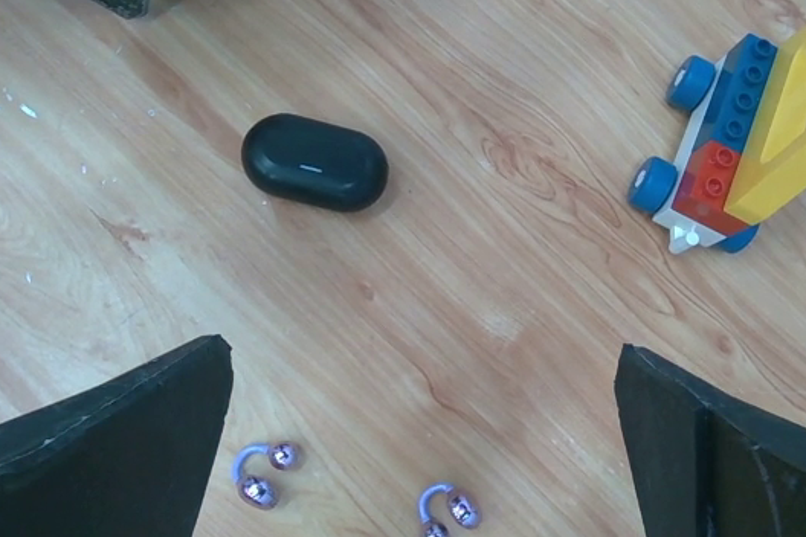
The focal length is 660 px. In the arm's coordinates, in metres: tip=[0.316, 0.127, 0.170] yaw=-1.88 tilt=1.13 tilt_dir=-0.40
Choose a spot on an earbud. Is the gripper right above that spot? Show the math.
Earbud: pixel (464, 510)
Going straight down, the gripper lands at: (373, 398)
Error right in the picture ≈ 0.041 m
Error up in the picture ≈ -0.048 m
Picture right, in the arm's axes = (cos(yaw), sin(yaw)) = (cos(-1.88), sin(-1.88)) = (-0.304, -0.953)
Picture up, in the arm's axes = (-sin(yaw), cos(yaw)) = (0.953, -0.304)
Move = error right × picture right + error up × picture up = 0.041 × (-0.304, -0.953) + (-0.048) × (0.953, -0.304) = (-0.058, -0.024) m
New position = tip + move = (0.316, 0.127) + (-0.058, -0.024) = (0.258, 0.103) m
Distance to move = √((-0.058)² + (-0.024)²) = 0.063 m
Lined up (within 0.02 m)? 0.063 ≥ 0.02, so no
